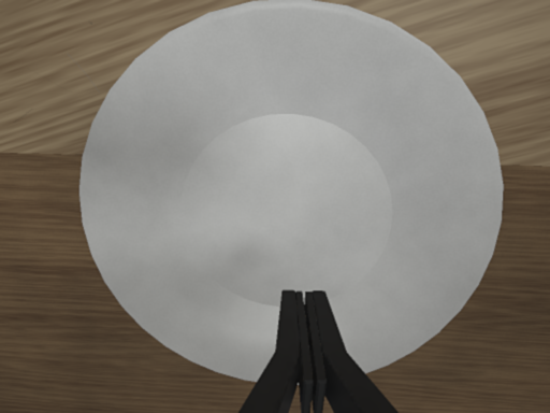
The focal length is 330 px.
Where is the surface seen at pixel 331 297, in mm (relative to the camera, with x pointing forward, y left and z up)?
(177, -31, -49)

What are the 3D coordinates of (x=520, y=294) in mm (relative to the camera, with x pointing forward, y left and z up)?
(174, -131, -47)

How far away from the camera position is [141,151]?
142mm

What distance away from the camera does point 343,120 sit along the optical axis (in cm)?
14.0

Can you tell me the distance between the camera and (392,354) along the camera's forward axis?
169mm

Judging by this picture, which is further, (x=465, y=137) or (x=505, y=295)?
(x=505, y=295)

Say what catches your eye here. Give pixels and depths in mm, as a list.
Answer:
- plate (290, 184): 153 mm

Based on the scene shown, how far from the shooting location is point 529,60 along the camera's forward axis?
0.132m

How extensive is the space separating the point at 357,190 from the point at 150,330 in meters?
0.128

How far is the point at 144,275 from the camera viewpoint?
0.166m

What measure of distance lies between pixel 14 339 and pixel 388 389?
0.241 m

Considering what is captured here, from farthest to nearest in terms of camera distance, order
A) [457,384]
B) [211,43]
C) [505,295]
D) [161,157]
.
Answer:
[457,384]
[505,295]
[161,157]
[211,43]

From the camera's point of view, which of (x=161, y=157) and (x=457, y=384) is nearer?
(x=161, y=157)

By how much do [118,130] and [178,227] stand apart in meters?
0.054

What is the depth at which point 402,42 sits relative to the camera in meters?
0.113

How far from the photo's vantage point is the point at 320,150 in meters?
0.146

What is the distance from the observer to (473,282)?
0.148m

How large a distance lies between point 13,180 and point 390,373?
0.782 feet
